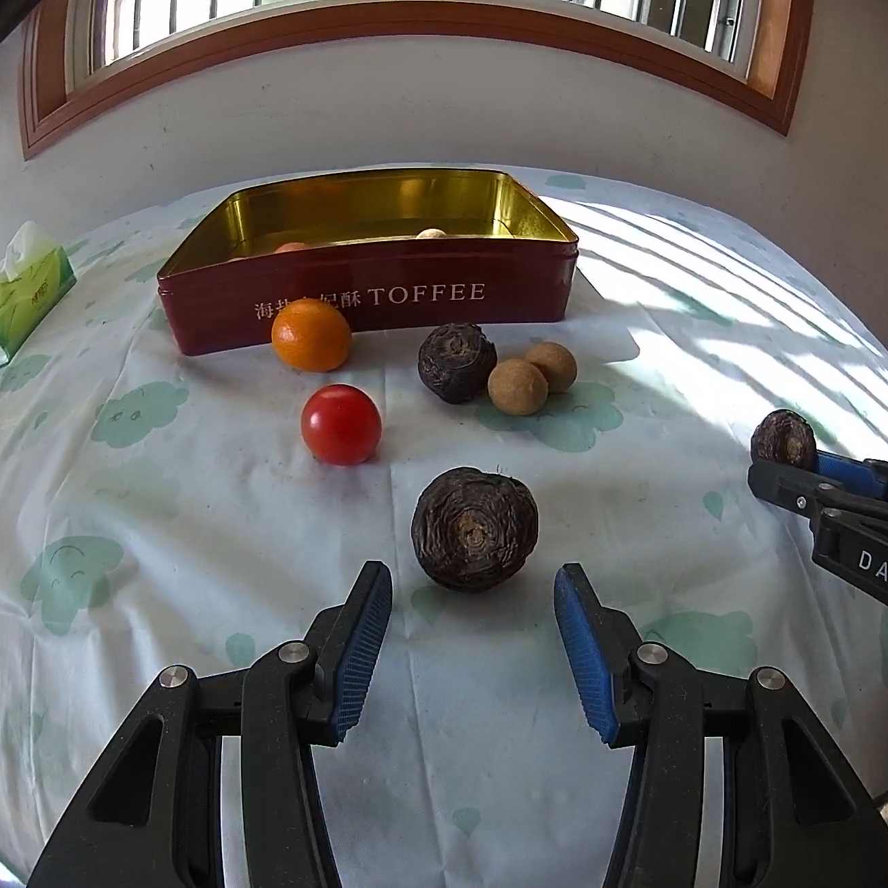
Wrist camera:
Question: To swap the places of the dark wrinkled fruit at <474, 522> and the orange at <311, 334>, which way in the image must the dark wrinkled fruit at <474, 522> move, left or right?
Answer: left

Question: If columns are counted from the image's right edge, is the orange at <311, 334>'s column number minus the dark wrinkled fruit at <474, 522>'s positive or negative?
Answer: positive

